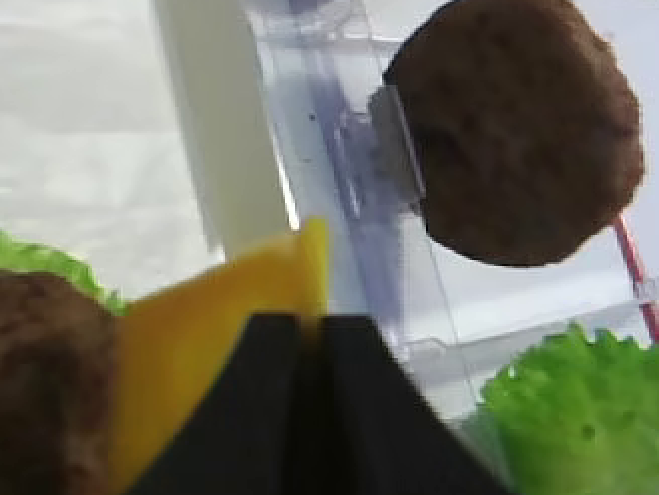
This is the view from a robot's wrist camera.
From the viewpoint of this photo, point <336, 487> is 0.099 meters away.
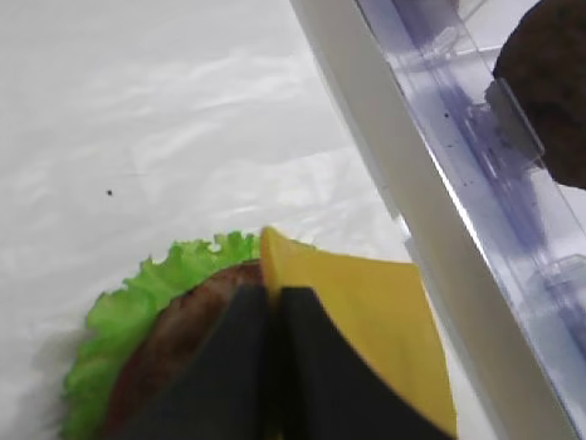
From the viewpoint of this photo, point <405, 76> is 0.303 meters away.
